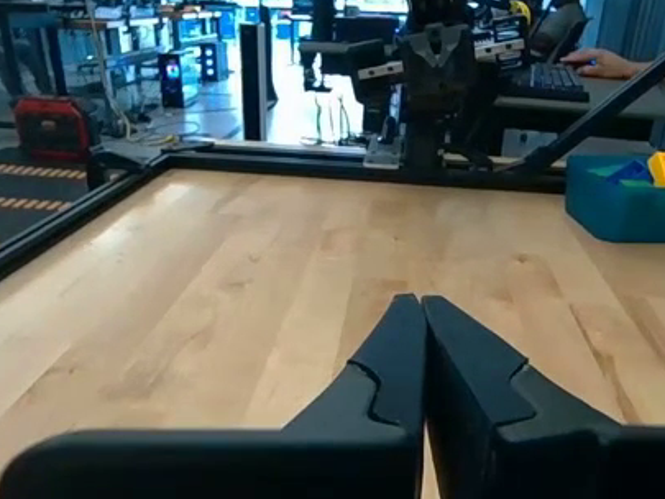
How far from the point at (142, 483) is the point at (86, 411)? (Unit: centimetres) 32.0cm
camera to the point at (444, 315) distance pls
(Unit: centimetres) 9.4cm
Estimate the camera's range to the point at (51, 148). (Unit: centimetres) 346.5cm
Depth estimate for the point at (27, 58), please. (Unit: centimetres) 366.6cm
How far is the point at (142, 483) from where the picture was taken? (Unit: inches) 1.4in
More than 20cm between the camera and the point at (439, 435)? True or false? False
